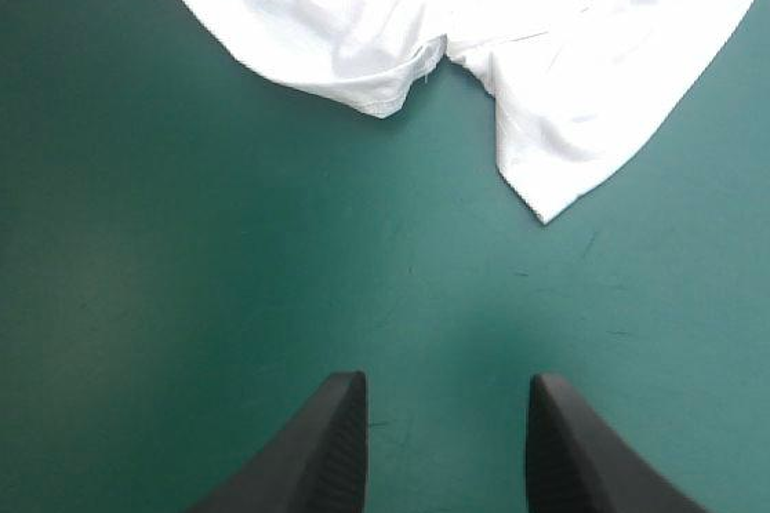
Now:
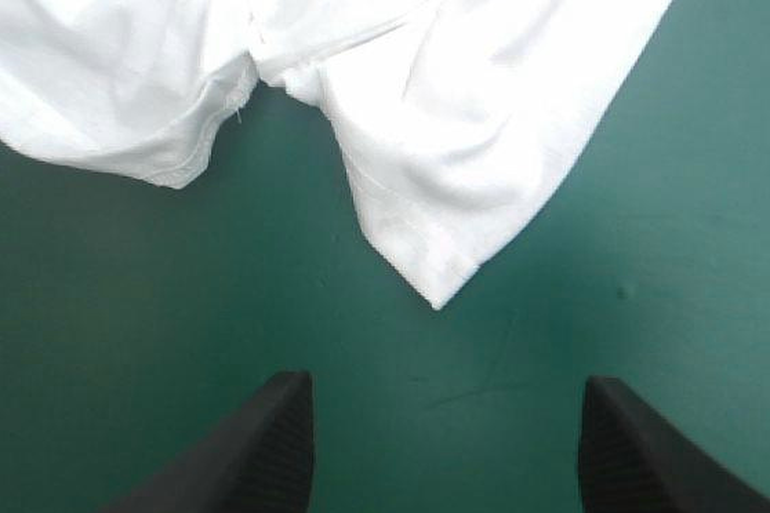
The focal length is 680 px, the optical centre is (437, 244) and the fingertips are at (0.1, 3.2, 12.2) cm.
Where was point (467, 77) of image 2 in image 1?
[589, 69]
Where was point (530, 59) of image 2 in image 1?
[634, 61]
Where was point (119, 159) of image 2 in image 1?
[352, 87]
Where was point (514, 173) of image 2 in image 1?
[609, 138]
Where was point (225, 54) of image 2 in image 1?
[431, 33]
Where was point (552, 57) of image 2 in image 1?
[649, 61]
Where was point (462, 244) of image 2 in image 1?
[567, 182]
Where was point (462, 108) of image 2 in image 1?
[583, 88]
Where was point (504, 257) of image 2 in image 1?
[593, 194]
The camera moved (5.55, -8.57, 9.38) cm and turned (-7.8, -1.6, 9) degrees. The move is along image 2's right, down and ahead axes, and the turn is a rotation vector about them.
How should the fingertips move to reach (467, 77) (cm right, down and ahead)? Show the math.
In image 1: (589, 69)
Lens distortion: small
Corrected for the turn = (589, 69) rotated by (7.8, 1.6, -9) degrees = (578, -60)
Parallax in y = -60 − 77 = -137 px
Pixels from centre = -60 − 244 = -304 px
Depth = (focal length × move down − pixels from centre × move ahead) / parallax = (680 × (-8.57) − (-304) × 9.38) / (-137) = (-5827.6 − (-2851.52)) / (-137) = -2976.08 / (-137) = 21.7 cm
Right of the camera = (x − centre x) × depth / focal length = (467 − 437) × 21.7 / 680 = 1.0 cm
Down from the camera = (y − centre y) × depth / focal length = (77 − 244) × 21.7 / 680 = -5.3 cm
From the fingertips = (right, down, depth) − fingertips = (1.0, -5.3, 21.7) − (0.1, 3.2, 12.2) = (0.9, -8.5, 9.5) cm
Between the fingers? no
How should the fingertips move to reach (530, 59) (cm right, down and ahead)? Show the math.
In image 1: (634, 61)
Lens distortion: small
Corrected for the turn = (634, 61) rotated by (7.8, 1.6, -9) degrees = (625, -77)
Parallax in y = -77 − 59 = -136 px
Pixels from centre = -77 − 244 = -321 px
Depth = (focal length × move down − pixels from centre × move ahead) / parallax = (680 × (-8.57) − (-321) × 9.38) / (-136) = (-5827.6 − (-3010.98)) / (-136) = -2816.62 / (-136) = 20.7 cm
Right of the camera = (x − centre x) × depth / focal length = (530 − 437) × 20.7 / 680 = 2.8 cm
Down from the camera = (y − centre y) × depth / focal length = (59 − 244) × 20.7 / 680 = -5.6 cm
From the fingertips = (right, down, depth) − fingertips = (2.8, -5.6, 20.7) − (0.1, 3.2, 12.2) = (2.7, -8.8, 8.5) cm
Between the fingers? no
